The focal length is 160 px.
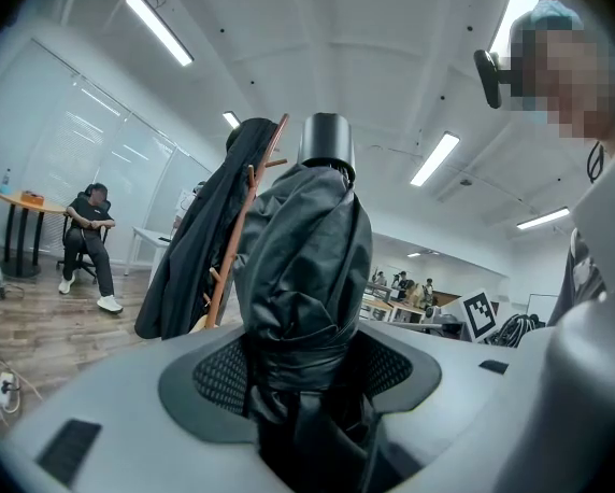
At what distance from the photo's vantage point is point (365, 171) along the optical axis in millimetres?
3760

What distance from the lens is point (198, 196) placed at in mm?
505

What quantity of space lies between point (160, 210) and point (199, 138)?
1.79 metres

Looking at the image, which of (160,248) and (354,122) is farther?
(354,122)

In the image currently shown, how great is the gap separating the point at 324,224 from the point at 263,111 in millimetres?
4046

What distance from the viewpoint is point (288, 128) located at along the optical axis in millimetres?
3221

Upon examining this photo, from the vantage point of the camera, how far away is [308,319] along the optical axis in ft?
0.26

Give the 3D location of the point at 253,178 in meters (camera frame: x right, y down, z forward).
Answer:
(-0.208, -0.264, 0.580)

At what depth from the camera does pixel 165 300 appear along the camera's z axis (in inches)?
17.00

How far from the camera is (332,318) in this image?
8.2 centimetres

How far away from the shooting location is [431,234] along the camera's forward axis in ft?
11.68

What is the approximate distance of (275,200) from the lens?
96 millimetres

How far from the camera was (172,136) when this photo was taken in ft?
7.22

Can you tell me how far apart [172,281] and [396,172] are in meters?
4.28

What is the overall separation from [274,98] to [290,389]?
3848 millimetres

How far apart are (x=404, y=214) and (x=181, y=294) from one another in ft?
14.39

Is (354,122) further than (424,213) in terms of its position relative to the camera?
No

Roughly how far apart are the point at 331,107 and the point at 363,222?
3.44 meters

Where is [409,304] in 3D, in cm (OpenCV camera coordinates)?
(243.9, 137.7, 343.0)

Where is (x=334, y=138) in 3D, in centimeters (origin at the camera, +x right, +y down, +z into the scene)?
(2.0, -7.8, 10.4)

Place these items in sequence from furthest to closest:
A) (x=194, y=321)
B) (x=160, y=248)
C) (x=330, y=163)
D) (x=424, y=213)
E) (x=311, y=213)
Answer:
1. (x=424, y=213)
2. (x=160, y=248)
3. (x=194, y=321)
4. (x=330, y=163)
5. (x=311, y=213)

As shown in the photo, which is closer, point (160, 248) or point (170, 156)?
point (160, 248)

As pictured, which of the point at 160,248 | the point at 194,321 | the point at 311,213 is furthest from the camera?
the point at 160,248
